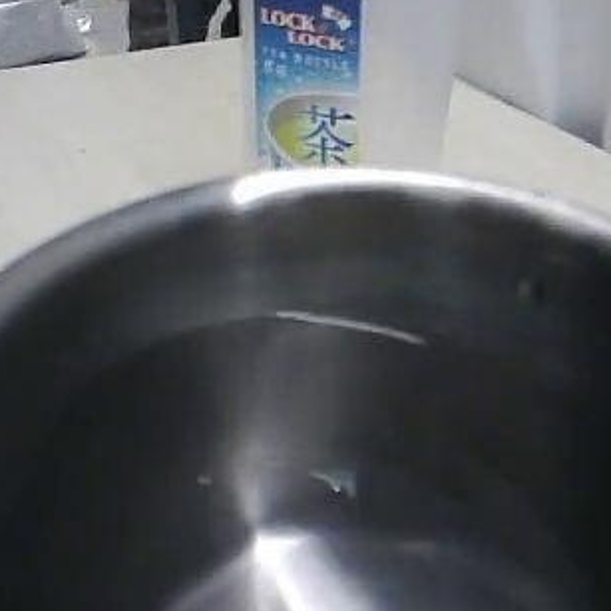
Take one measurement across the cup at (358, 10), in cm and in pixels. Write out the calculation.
Physical span ≈ 7.1 cm
Opposite edges: (243, 10), (458, 10)
Span in the image = 458 − 243 = 215 px
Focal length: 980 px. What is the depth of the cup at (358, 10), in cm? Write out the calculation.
Depth = focal length × physical span ÷ span in the image = 980 × 7.1 ÷ 215 = 32.4 cm
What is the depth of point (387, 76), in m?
0.322
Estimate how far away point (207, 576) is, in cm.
13.5
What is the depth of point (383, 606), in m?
0.134
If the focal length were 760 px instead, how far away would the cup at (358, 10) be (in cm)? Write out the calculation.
Depth = focal length × physical span ÷ span in the image = 760 × 7.1 ÷ 215 = 25.1 cm
